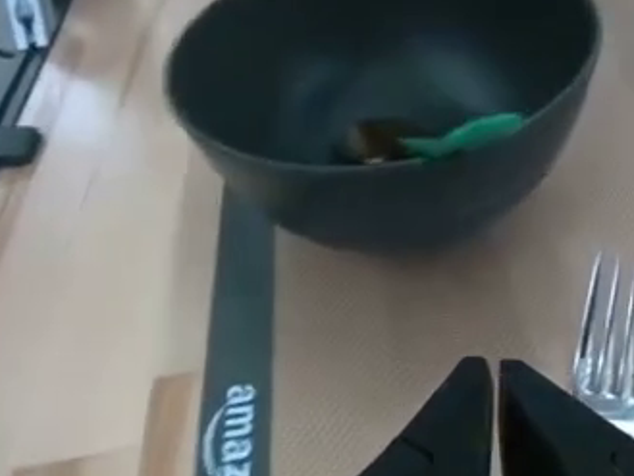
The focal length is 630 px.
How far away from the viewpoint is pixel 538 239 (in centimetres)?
23.9

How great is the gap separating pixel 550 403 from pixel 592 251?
0.553 ft

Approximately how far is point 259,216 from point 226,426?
0.102 meters

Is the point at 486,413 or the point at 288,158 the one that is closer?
the point at 486,413

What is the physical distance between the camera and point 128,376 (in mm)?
242

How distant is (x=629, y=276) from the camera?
0.215 meters

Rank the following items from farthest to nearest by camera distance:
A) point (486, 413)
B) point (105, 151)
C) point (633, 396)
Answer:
1. point (105, 151)
2. point (633, 396)
3. point (486, 413)

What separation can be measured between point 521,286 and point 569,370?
0.040m

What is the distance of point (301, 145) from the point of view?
0.916 feet

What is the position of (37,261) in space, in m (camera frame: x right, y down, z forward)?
(-0.121, 0.011, 0.301)

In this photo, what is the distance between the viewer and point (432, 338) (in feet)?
0.719

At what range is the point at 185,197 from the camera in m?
0.310

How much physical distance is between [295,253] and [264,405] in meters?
0.071

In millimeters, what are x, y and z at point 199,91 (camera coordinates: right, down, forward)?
(-42, -54, 247)

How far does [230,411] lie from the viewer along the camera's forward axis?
21.9 centimetres

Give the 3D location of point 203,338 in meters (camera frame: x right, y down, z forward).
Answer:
(-0.042, 0.038, 0.246)

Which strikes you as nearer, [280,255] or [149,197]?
[280,255]

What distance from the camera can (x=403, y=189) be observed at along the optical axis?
0.611 feet

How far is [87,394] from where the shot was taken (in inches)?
9.48

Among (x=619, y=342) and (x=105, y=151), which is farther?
(x=105, y=151)

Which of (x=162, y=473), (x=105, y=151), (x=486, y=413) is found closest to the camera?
(x=486, y=413)

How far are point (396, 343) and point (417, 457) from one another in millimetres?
157

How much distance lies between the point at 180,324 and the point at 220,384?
0.119 feet
